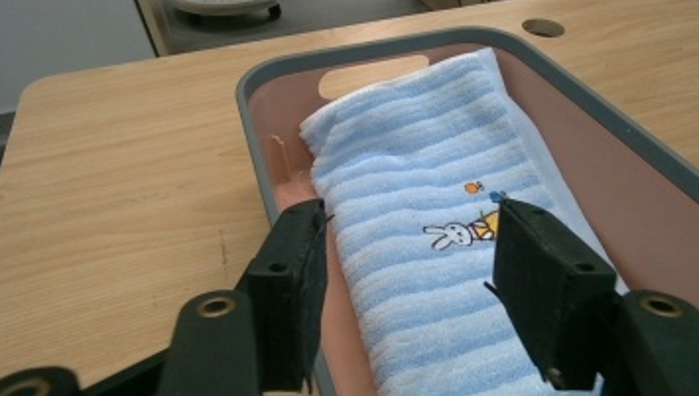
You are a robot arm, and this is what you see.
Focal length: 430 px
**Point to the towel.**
(x=444, y=268)

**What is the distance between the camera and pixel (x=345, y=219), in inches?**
10.4

